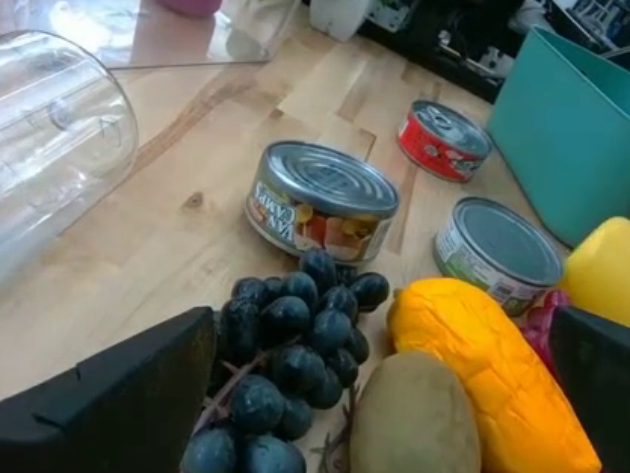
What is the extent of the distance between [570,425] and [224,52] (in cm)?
39.7

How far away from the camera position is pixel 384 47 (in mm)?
661

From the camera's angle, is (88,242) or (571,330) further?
(88,242)

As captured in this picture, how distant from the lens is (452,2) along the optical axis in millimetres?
622

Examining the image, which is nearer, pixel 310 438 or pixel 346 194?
pixel 310 438

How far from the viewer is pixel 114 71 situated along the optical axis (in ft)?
1.15

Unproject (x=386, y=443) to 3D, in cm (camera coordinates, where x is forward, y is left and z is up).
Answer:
(17.2, -2.5, -7.4)

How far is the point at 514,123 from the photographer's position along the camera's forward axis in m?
0.52

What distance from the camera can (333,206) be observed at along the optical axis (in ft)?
0.81

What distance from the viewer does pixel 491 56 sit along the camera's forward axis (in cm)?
75.3

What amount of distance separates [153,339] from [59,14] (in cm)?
38.3

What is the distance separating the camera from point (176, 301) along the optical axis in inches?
8.87

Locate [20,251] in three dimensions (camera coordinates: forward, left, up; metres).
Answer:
(0.214, 0.125, -0.006)

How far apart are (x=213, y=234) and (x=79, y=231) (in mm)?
65

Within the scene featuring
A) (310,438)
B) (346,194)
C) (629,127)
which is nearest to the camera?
(310,438)

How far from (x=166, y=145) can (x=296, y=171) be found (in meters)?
0.10

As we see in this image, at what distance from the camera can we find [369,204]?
0.841ft

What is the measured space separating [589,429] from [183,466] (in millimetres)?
116

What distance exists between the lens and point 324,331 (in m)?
0.20

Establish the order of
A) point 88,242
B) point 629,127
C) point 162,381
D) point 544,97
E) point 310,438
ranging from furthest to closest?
point 544,97
point 629,127
point 88,242
point 310,438
point 162,381

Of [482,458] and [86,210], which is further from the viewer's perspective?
[86,210]

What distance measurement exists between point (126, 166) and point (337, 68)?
0.33m

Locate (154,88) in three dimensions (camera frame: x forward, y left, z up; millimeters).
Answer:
(356, 114, 106)
